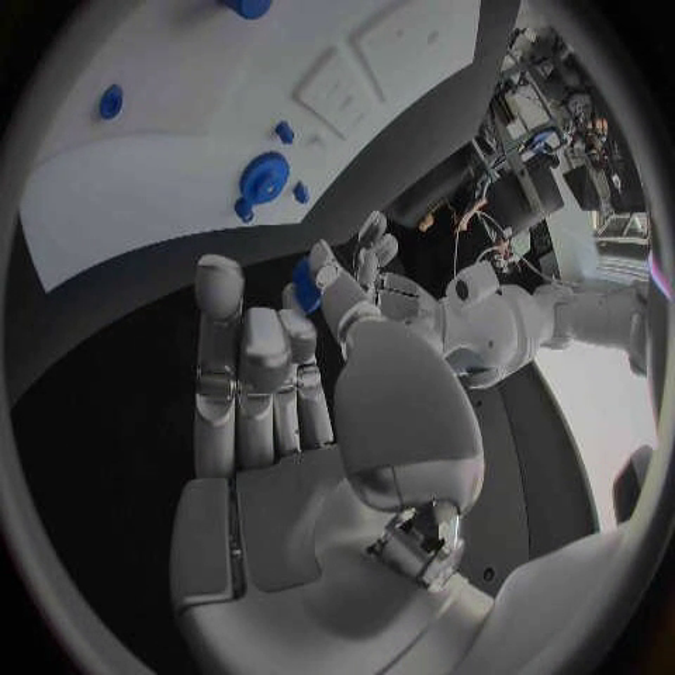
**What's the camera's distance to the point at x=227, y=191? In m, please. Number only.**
0.164

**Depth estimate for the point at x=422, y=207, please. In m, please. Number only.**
1.259

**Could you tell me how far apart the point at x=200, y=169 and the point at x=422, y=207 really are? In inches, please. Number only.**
61.9

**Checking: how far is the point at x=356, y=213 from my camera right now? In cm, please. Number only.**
51.3

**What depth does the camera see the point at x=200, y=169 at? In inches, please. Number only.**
4.6

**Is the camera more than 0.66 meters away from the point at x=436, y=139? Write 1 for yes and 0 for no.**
0

